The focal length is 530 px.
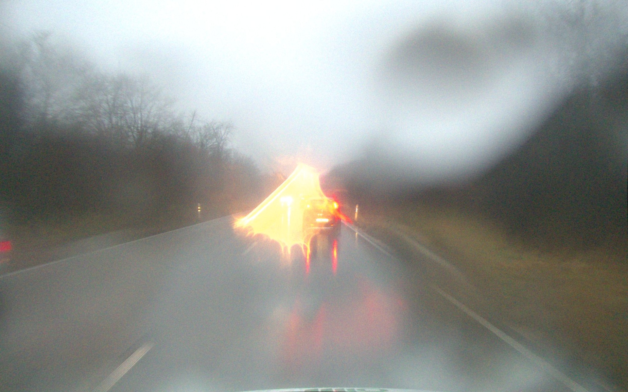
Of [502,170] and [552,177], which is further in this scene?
[502,170]

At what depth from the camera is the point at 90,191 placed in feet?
75.8

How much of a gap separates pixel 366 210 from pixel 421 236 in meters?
10.4

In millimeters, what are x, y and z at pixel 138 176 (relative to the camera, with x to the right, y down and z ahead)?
(-11498, -958, 33582)

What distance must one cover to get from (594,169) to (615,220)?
14.6 feet

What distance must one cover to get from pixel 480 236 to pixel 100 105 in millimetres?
18703

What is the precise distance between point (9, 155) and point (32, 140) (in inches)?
100

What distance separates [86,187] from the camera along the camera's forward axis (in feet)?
78.9

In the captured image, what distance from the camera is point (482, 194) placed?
23.6 metres

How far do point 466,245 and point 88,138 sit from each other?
1827 cm

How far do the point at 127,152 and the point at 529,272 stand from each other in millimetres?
25234

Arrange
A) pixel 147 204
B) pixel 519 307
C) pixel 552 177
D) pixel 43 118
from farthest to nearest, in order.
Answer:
pixel 147 204
pixel 43 118
pixel 552 177
pixel 519 307

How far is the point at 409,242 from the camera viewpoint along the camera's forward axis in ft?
55.9

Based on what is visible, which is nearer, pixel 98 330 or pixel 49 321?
pixel 49 321

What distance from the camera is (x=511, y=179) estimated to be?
24.0 metres

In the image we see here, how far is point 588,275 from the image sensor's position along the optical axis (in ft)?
35.8

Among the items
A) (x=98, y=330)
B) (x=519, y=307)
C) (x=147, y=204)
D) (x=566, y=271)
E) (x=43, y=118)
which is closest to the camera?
(x=98, y=330)

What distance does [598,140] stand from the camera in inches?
849

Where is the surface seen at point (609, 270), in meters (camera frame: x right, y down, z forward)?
(6.43, 1.64, 11.69)

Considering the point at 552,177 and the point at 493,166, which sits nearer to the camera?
the point at 552,177

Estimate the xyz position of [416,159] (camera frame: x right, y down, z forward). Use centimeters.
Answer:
(642, -208, 3475)

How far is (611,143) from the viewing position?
19160mm

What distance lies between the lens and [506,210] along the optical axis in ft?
62.6
